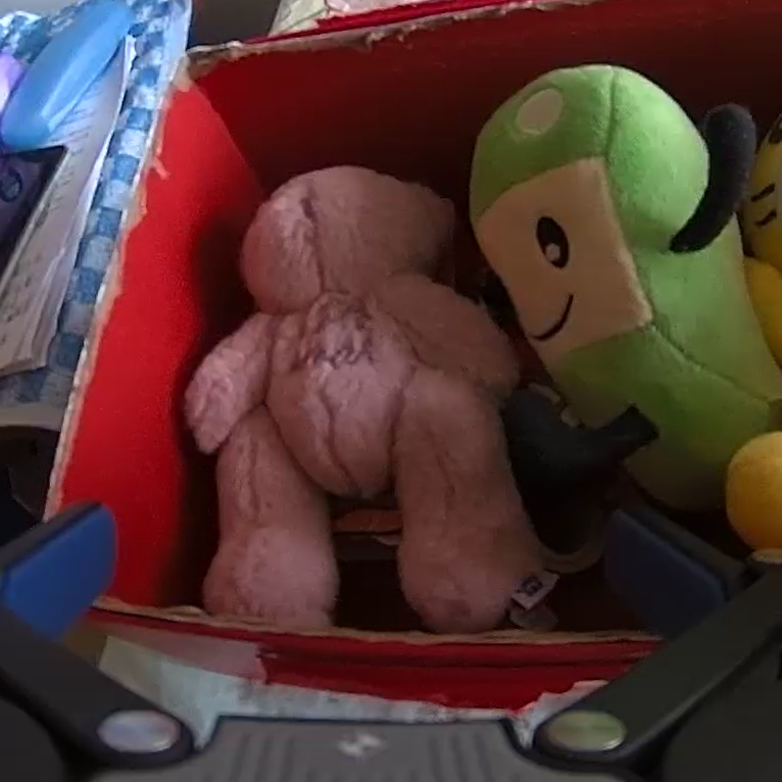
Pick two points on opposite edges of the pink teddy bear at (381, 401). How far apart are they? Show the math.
Real size ≈ 9.6 cm
Edges: (185, 420), (510, 389)
Size in pixels = √((510 - 185)² + (420 - 389)²) = 326 px
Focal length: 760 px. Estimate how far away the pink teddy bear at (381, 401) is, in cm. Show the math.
Distance = focal length × real size / size in pixels = 760 × 9.6 / 326 = 22.4 cm
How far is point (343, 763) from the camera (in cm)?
5.4
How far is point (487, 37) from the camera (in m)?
0.231
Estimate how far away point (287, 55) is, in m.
0.245
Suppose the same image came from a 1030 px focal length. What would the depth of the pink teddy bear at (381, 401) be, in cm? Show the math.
Distance = focal length × real size / size in pixels = 1030 × 9.6 / 326 = 30.3 cm
